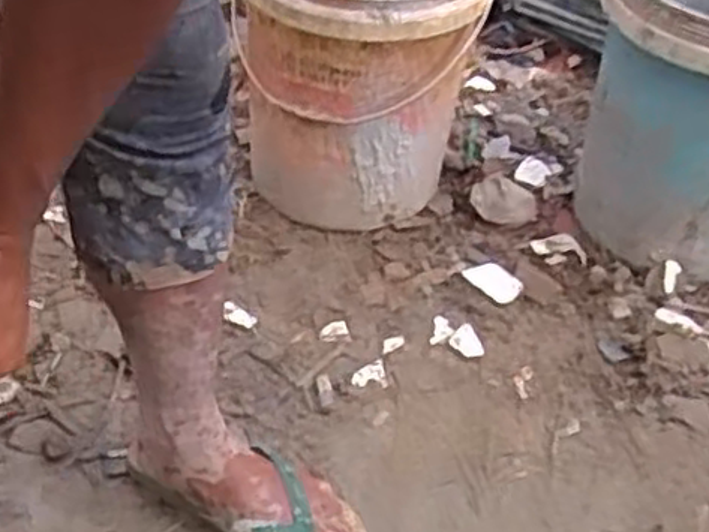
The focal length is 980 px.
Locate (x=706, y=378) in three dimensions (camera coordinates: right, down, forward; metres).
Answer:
(0.387, 0.124, 1.143)

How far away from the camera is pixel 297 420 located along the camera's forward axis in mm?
1052

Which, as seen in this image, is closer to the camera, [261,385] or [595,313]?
[261,385]

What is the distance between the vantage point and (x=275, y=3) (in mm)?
1111

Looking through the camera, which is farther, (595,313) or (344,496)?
(595,313)

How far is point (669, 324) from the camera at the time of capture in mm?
1207

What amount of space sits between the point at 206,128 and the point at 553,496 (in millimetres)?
534

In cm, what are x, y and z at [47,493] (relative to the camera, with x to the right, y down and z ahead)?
(-30.7, 22.7, 96.0)

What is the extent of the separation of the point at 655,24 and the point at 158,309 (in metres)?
0.65

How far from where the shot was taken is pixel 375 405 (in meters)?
1.08

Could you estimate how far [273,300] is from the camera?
1.21m

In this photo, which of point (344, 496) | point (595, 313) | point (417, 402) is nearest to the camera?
point (344, 496)

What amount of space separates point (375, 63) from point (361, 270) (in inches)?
10.65

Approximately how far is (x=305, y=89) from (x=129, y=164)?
1.703 feet

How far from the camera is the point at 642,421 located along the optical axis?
1078mm

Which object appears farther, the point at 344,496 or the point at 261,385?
the point at 261,385

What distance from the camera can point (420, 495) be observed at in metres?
0.99

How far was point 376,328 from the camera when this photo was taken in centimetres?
117.6

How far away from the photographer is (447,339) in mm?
1172

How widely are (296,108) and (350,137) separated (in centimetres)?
7.6

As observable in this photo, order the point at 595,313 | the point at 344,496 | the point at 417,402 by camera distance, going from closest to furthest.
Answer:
1. the point at 344,496
2. the point at 417,402
3. the point at 595,313

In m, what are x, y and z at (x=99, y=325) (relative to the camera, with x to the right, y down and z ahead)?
(-0.301, 0.070, 1.132)

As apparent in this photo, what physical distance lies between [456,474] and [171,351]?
34.1 centimetres
